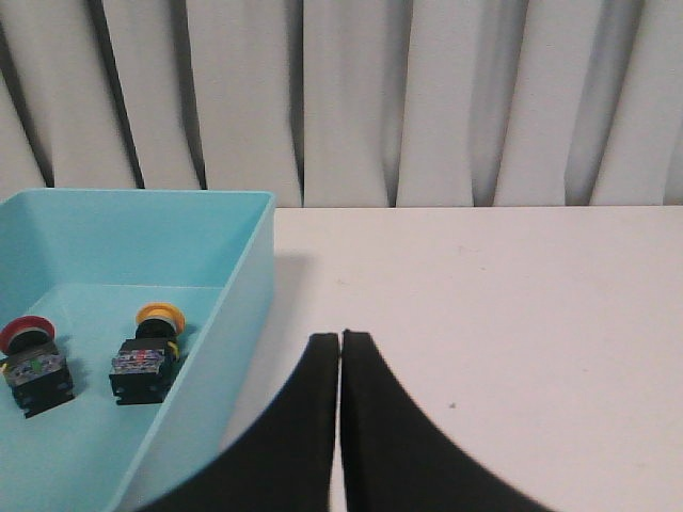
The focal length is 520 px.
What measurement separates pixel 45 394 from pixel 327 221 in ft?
1.180

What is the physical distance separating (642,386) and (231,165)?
48.6 cm

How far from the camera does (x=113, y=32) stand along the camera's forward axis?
561 mm

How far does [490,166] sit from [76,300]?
1.616 feet

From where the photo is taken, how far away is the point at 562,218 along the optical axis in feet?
2.078

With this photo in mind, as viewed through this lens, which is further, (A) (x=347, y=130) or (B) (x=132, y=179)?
(B) (x=132, y=179)

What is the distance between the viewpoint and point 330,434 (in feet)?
0.252

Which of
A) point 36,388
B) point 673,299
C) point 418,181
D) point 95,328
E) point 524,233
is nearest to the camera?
point 36,388

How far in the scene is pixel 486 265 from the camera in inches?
21.68

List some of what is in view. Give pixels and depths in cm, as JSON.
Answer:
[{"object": "box wall", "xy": [250, 288], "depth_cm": 39.6}]

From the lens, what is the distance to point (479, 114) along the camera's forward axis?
24.15 inches

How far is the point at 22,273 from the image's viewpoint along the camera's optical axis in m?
0.477

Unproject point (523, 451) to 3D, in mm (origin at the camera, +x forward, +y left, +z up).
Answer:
(359, -126, -141)

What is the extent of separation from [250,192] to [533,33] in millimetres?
349

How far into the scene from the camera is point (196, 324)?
1.521 ft

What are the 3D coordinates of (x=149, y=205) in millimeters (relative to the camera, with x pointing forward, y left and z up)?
(478, 170, 35)

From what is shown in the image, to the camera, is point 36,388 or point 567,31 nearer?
point 36,388

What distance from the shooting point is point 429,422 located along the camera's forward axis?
7.9 centimetres
